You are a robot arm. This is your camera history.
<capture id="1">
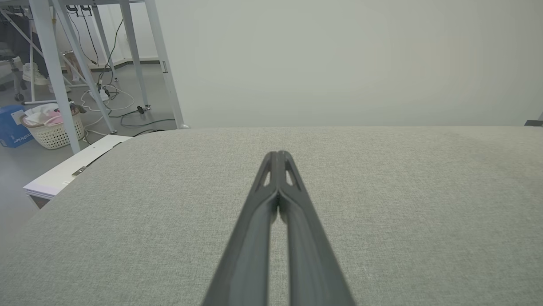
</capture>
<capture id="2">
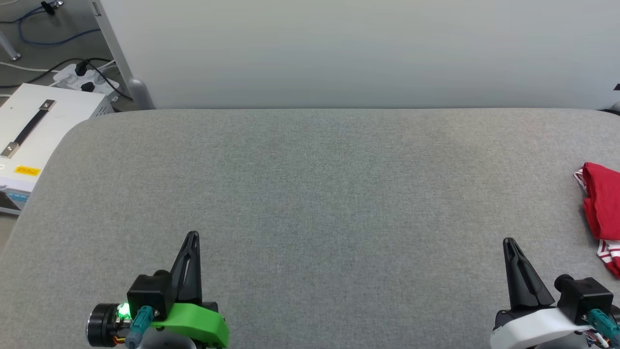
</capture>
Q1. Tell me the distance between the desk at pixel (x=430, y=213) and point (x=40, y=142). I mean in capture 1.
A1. around 64.2 inches

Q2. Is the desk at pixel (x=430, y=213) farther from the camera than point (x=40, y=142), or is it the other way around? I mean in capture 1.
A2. point (x=40, y=142)

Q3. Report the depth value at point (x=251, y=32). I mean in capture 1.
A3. around 22.2 inches

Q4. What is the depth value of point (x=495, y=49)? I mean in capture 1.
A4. around 21.2 inches

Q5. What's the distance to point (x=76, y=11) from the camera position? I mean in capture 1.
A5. around 68.5 inches

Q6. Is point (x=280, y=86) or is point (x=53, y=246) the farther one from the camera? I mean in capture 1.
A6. point (x=280, y=86)

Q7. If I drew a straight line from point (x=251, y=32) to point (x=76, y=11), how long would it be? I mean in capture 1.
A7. around 88.1 inches

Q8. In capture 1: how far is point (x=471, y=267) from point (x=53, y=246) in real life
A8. around 17.7 inches

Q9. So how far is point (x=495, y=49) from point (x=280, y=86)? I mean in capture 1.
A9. around 23.1 inches

